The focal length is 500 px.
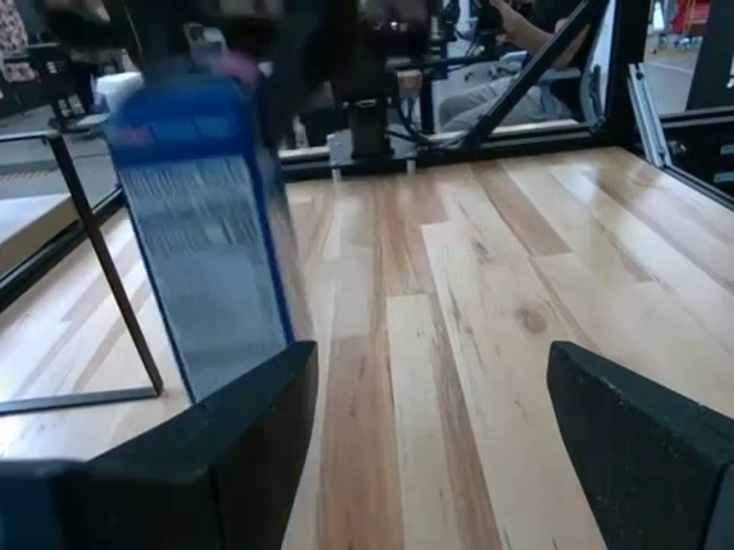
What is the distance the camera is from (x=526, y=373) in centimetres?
32.0

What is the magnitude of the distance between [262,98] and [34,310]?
1.378ft

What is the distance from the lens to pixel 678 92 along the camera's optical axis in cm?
330.8

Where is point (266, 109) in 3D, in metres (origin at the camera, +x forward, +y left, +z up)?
(0.185, 0.037, 0.061)

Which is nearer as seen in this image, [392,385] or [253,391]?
[253,391]

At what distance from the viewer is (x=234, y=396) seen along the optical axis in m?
0.079

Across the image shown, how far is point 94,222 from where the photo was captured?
28.8 cm

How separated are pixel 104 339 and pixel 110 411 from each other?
10.0 cm

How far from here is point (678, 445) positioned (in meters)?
0.063

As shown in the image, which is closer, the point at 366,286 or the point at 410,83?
the point at 366,286

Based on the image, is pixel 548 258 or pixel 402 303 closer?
pixel 402 303

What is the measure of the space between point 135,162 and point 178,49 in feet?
0.234

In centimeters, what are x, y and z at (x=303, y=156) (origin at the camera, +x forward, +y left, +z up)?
(78.6, 9.9, 18.6)

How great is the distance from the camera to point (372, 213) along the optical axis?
1.960 feet

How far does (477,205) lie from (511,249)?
121mm

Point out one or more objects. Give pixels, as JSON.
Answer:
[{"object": "lifted box", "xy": [202, 243]}]

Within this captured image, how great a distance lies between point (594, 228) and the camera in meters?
0.488

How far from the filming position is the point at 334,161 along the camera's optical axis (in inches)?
28.45
